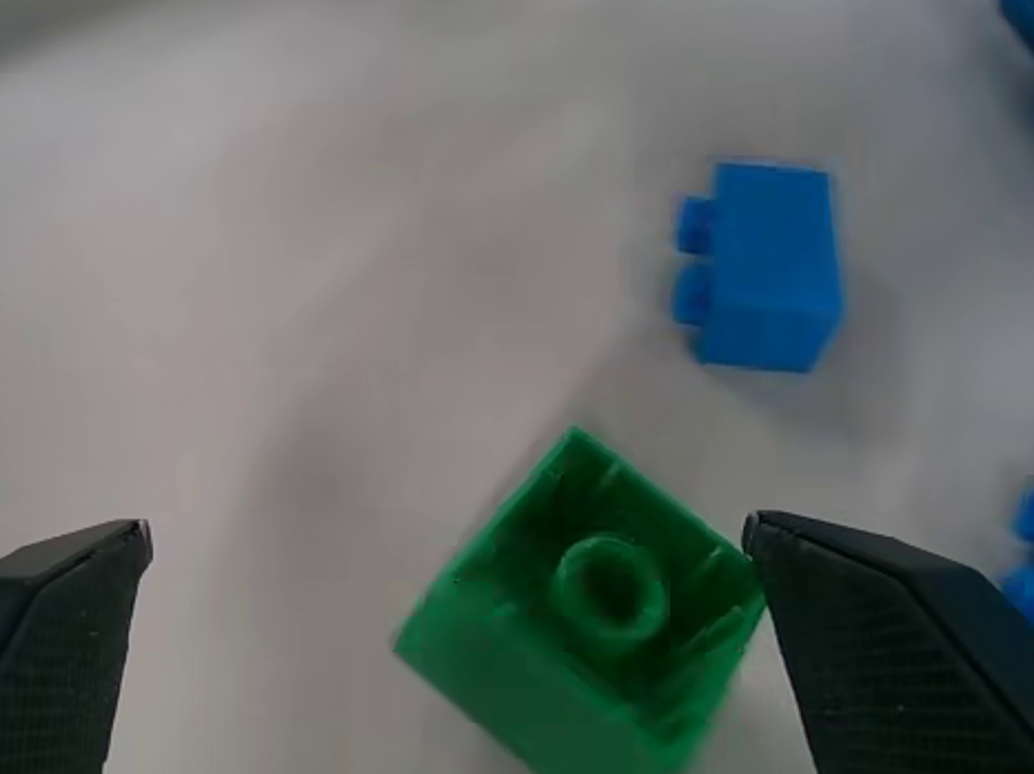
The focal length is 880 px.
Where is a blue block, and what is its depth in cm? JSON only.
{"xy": [764, 267], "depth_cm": 13.4}
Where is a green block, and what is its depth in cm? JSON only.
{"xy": [591, 619], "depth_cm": 10.6}
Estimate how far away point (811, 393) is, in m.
0.137
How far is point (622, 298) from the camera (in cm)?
15.1
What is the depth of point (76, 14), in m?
0.199
